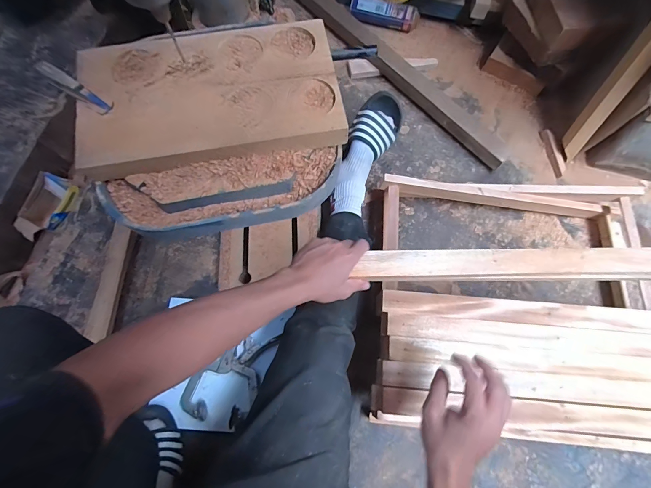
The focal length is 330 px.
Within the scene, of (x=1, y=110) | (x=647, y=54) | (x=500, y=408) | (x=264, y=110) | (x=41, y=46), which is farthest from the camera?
(x=41, y=46)

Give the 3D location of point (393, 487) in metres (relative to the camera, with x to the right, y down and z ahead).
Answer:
(0.136, 0.490, 0.659)

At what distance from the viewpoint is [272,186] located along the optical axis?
32.9cm

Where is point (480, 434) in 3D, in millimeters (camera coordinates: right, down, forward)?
(172, 211, 364)

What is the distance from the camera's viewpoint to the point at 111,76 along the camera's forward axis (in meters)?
0.33

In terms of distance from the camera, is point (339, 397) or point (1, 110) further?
point (1, 110)

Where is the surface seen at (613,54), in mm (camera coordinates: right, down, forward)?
(755, -499, 860)

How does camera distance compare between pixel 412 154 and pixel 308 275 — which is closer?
pixel 308 275

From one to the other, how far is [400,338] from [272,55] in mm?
471

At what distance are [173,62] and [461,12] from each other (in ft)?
3.57

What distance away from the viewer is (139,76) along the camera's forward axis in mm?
337

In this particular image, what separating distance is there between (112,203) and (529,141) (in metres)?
1.02

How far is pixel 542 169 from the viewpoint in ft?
2.95

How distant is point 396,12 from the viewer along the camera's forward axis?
3.393ft

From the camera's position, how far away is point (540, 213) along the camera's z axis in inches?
34.06

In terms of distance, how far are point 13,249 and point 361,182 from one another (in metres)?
0.95

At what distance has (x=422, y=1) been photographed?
1.04 m

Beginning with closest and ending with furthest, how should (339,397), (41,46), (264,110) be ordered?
1. (264,110)
2. (339,397)
3. (41,46)

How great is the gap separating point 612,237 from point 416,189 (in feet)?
1.75

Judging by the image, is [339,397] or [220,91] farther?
[339,397]

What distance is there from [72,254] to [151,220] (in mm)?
656

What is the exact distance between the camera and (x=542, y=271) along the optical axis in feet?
1.67

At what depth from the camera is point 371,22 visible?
1.07 metres
